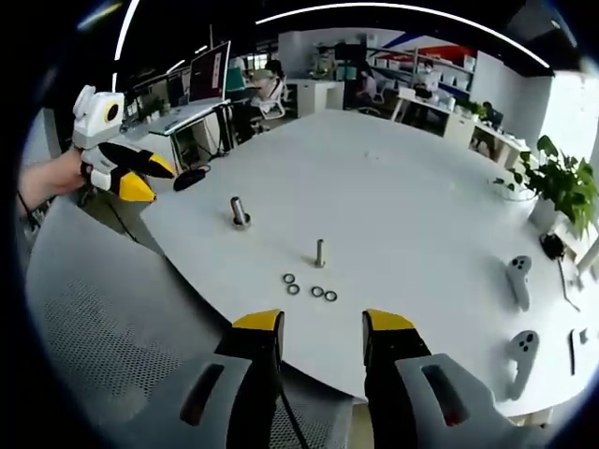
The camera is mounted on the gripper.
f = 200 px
The spot at pixel x=330, y=171 and the thicker short stud located at x=240, y=212 differ in depth, and the closer of them is the thicker short stud located at x=240, y=212.
The distance from the camera to the thin threaded stud located at x=320, y=253 is 28.1 cm.
The white table located at x=393, y=187 has a depth from the camera of 46.8 cm.
Looking through the camera, the spot at pixel x=365, y=75 is about 346.2 cm away.
The spot at pixel x=216, y=166 has a depth from the camera of 55.2 cm.
When the spot at pixel x=240, y=195 and the spot at pixel x=349, y=123 are compared by camera distance, the farther is the spot at pixel x=349, y=123.
